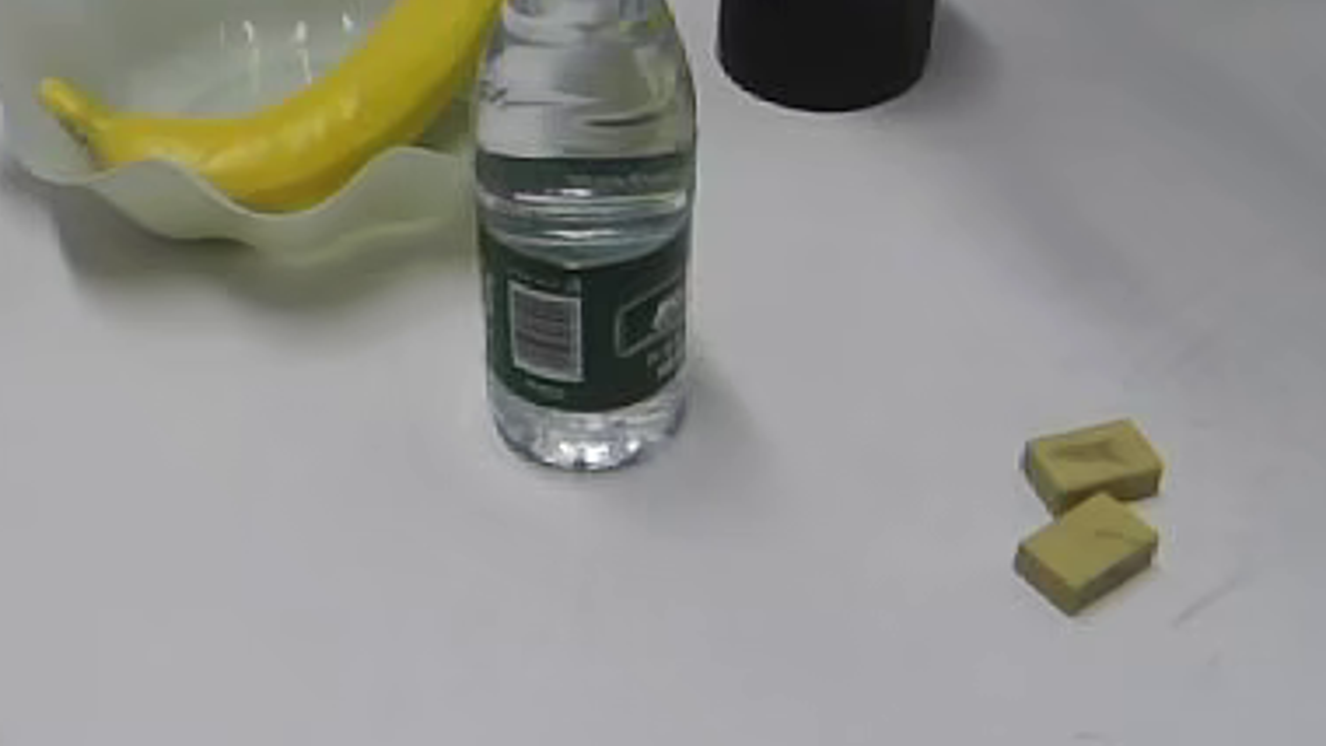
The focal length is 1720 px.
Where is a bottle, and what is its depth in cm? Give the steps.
Location: (582, 82)
Endpoints: (477, 150), (694, 150)
Apparent size = 694 − 477 = 217 px
Actual size ≈ 5.4 cm
Depth = focal length × actual size ÷ apparent size = 1720 × 5.4 ÷ 217 = 42.8 cm
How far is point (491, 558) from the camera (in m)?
0.471
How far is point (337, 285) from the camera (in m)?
0.553
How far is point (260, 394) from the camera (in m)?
0.519
